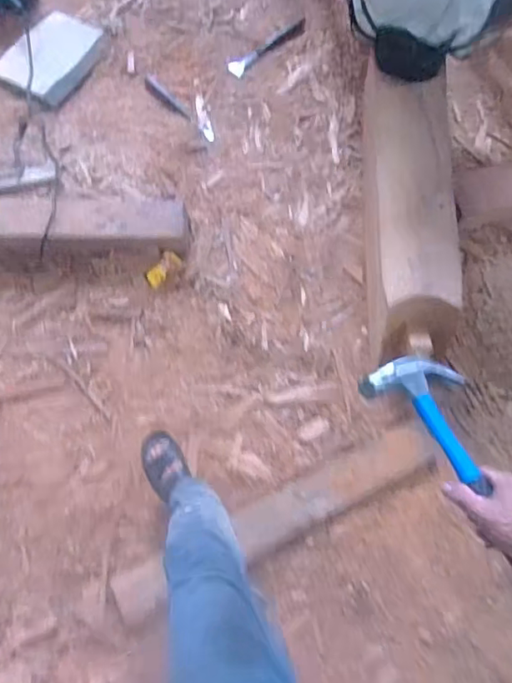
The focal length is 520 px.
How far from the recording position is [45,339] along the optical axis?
4.855ft

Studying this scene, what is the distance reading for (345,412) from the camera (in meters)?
1.389

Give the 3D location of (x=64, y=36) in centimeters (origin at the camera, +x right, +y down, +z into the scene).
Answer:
(-69.4, -110.5, 190.3)

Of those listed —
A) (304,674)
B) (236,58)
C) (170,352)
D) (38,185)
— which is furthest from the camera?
(236,58)

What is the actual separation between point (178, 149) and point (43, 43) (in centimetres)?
69.5

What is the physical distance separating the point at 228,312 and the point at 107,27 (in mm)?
1239

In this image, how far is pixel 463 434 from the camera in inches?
52.97

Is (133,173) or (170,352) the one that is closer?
(170,352)

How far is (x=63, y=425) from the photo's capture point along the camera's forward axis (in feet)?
4.550

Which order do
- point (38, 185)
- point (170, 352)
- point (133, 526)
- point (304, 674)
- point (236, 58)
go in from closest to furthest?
point (304, 674), point (133, 526), point (170, 352), point (38, 185), point (236, 58)

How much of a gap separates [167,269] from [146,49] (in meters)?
0.916

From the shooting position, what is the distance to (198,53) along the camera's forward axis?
187.3cm

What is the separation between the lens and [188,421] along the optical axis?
1399mm

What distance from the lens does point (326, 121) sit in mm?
1745

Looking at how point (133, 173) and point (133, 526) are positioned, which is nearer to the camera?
point (133, 526)

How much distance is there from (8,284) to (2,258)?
0.076 m

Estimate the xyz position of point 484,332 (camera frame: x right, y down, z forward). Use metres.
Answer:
(0.639, -0.025, 1.470)

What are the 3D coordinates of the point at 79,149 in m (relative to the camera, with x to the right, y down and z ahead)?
(-0.585, -0.638, 1.742)

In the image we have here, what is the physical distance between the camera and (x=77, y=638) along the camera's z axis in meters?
1.232

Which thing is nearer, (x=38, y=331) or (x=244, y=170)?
(x=38, y=331)

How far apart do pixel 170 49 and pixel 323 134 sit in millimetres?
656

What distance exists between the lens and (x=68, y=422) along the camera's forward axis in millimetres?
1391

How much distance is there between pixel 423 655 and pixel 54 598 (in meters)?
0.884
